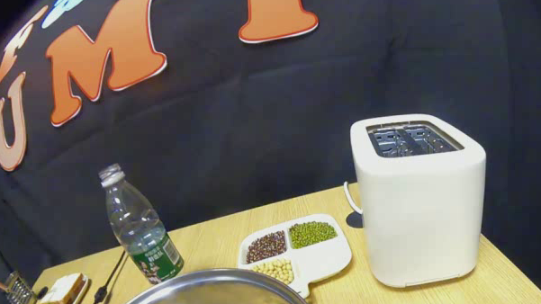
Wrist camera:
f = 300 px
Q: i need the depth for the point at 150,112
Reply in plain English.
A: Roughly 592 mm from the viewpoint.
Q: Are the camera and the point at 433,105 separated by more than 1000 mm?
A: no
Q: Range to the point at 488,102? Reply in plain English.
A: Roughly 531 mm from the viewpoint.
Q: Is the point at 265,114 less than 300 mm out from the lens?
A: no
Q: Tell me the distance between the point at 453,188 and the point at 265,114. Reply in plain English.
A: Just about 455 mm.
Q: Which one's further back, the point at 353,194 or the point at 453,188? Reply in plain English.
A: My answer is the point at 353,194.
Q: Please determine how far apart the point at 287,253 and the point at 353,194 are. Reply in plain English.
A: That's roughly 208 mm.
Q: How far away from the viewer does the point at 287,253 sit? Reply in plain English.
A: It's about 356 mm away.
